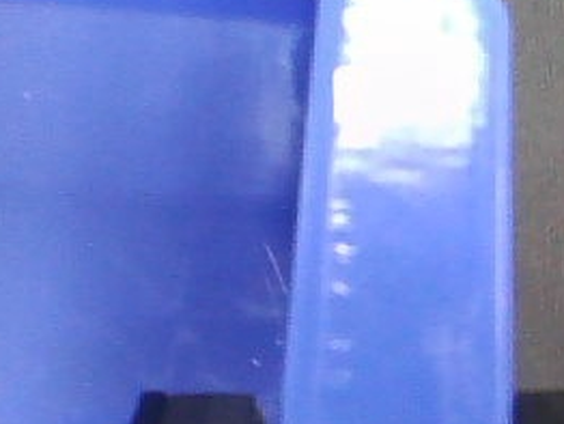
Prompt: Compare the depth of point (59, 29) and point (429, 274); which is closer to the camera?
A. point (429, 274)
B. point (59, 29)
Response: A

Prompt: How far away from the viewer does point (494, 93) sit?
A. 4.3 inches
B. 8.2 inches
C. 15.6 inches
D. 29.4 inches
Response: A

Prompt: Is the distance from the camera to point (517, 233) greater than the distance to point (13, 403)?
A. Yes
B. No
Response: A

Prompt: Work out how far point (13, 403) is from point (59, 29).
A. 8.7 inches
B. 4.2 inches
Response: B

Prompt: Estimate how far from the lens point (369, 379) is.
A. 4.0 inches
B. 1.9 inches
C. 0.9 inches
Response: A

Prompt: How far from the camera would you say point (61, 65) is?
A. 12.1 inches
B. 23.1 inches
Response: A

